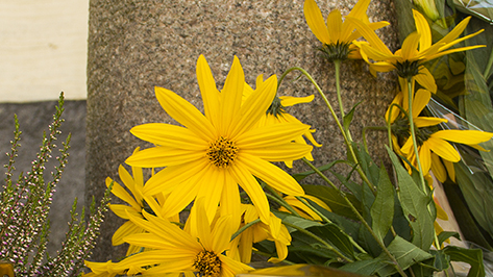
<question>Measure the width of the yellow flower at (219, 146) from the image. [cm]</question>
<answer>Approximately 9.0 cm</answer>
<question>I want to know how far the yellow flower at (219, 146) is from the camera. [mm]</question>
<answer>Approximately 573 mm</answer>
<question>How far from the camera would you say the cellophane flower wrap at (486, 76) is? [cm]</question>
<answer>Approximately 78.5 cm</answer>
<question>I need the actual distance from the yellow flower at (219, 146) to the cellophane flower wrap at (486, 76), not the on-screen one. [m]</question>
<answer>Approximately 0.303 m</answer>
